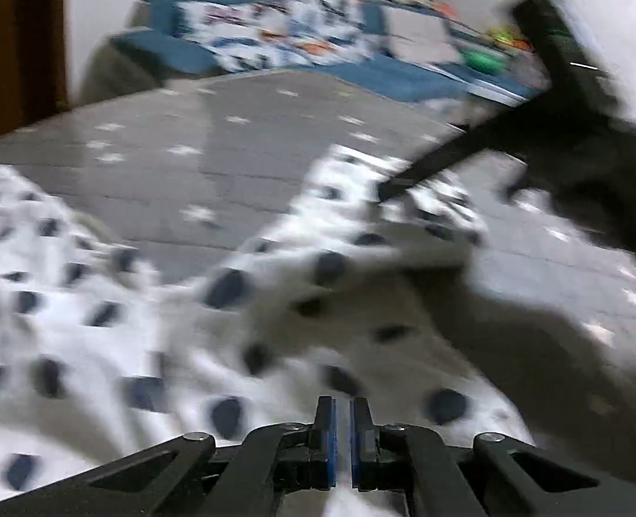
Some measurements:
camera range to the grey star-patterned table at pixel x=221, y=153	0.393 m
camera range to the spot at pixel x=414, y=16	2.588 m
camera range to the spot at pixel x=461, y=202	0.360 m
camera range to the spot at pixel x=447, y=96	2.265 m
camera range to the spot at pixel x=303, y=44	2.081 m
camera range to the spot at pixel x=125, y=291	0.230 m
